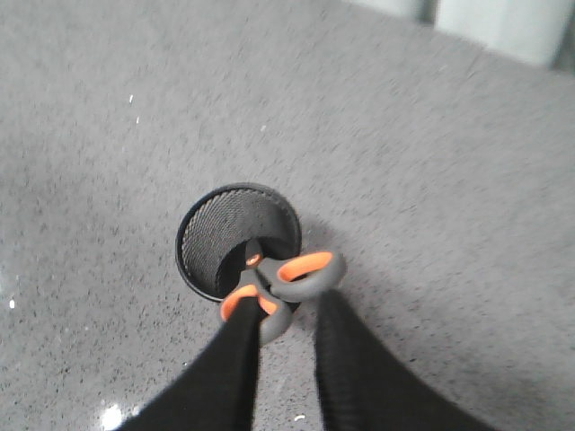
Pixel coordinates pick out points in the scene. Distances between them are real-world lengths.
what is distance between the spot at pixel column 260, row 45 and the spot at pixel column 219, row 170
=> approximately 170 mm
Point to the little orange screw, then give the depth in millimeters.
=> little orange screw not found
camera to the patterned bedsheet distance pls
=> no patterned bedsheet visible
